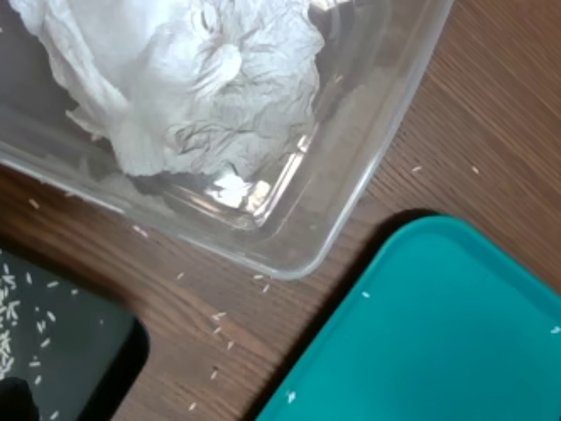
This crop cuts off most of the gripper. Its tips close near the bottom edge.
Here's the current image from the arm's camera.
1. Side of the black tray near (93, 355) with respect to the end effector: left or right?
left
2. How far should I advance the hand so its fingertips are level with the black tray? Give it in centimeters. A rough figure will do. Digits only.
20
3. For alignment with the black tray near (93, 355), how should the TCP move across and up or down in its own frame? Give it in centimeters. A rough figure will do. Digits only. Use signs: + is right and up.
-13, -16
